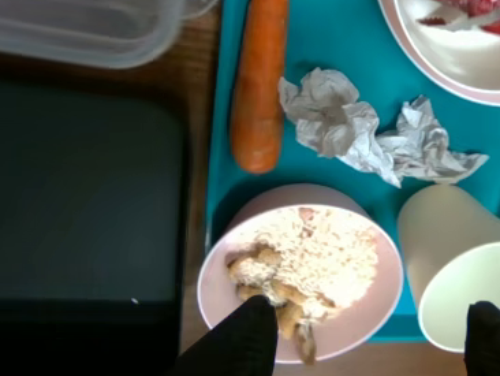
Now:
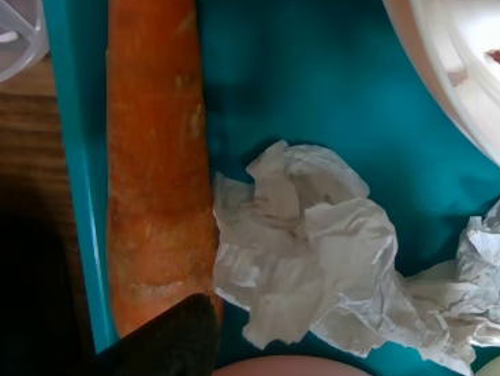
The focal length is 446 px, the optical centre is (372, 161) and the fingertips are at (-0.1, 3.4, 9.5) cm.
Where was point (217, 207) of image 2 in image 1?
[282, 98]
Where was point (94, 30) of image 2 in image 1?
out of view
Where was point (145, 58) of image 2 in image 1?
[270, 9]
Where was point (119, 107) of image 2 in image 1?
[255, 31]
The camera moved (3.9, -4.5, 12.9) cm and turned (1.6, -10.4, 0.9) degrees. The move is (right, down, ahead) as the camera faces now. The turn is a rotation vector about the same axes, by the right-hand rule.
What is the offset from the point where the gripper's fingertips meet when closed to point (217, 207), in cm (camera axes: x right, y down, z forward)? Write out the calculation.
In image 1: (282, 98)
Lens distortion: small
Without the rotation = (282, 98) rotated by (-1.6, 10.4, -0.9) degrees = (363, 113)
Parallax in x = 363 − 217 = 146 px
Pixels from centre = 363 − 372 = -9 px
Depth = (focal length × move right − pixels from centre × move ahead) ÷ parallax = (446 × 3.9 − (-9) × 12.9) ÷ 146 = (1739.4 − (-116.1)) ÷ 146 = 1855.5 ÷ 146 = 12.7 cm
Right of the camera = (x − centre x) × depth ÷ focal length = (217 − 372) × 12.7 ÷ 446 = -4.4 cm
Down from the camera = (y − centre y) × depth ÷ focal length = (207 − 161) × 12.7 ÷ 446 = 1.3 cm
Offset = (right, down, depth) − fingertips = (-4.4, 1.3, 12.7) − (-0.1, 3.4, 9.5) = (-4.3, -2.1, 3.2) cm
Between the fingers? no
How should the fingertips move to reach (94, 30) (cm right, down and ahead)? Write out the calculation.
In image 1: out of view, so can't triangulate
Estimated depth ≈ 9.9 cm
Right of the camera = (x − centre x) × depth ÷ focal length = (94 − 372) × 9.9 ÷ 446 = -6.2 cm
Down from the camera = (y − centre y) × depth ÷ focal length = (30 − 161) × 9.9 ÷ 446 = -2.9 cm
Offset = (right, down, depth) − fingertips = (-6.2, -2.9, 9.9) − (-0.1, 3.4, 9.5) = (-6.1, -6.3, 0.4) cm
Between the fingers? no
